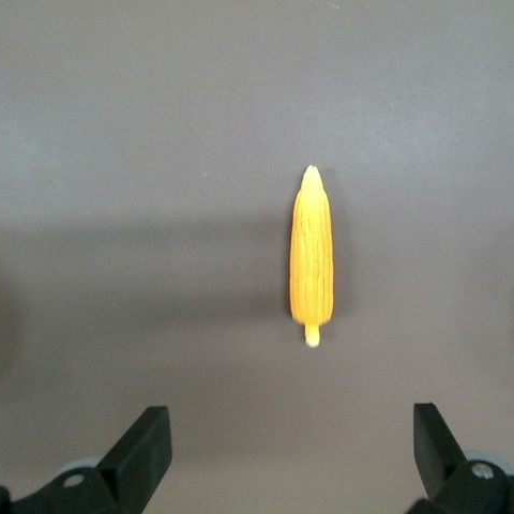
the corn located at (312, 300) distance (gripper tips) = 29.9 cm
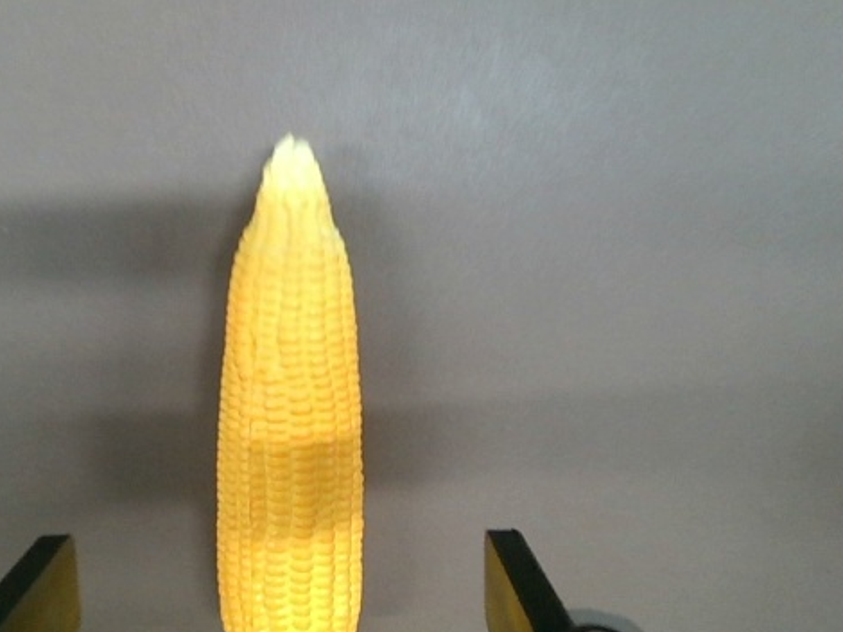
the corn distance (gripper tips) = 4.9 cm
